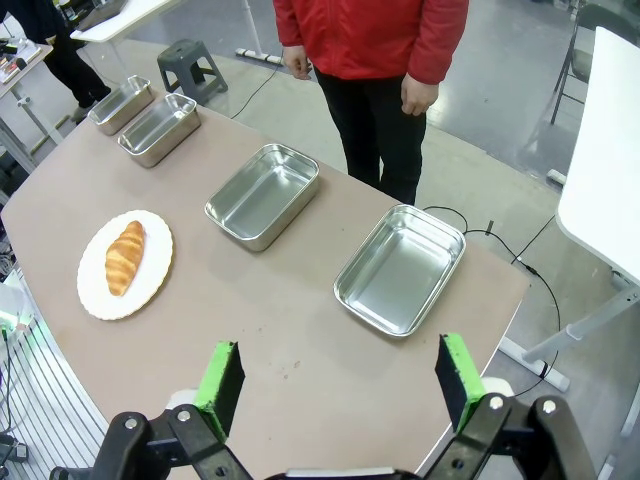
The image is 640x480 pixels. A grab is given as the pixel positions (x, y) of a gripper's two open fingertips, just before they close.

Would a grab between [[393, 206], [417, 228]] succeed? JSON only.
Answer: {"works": false, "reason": "slips"}

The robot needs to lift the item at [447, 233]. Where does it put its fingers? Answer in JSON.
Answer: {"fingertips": [[359, 236], [383, 259]]}

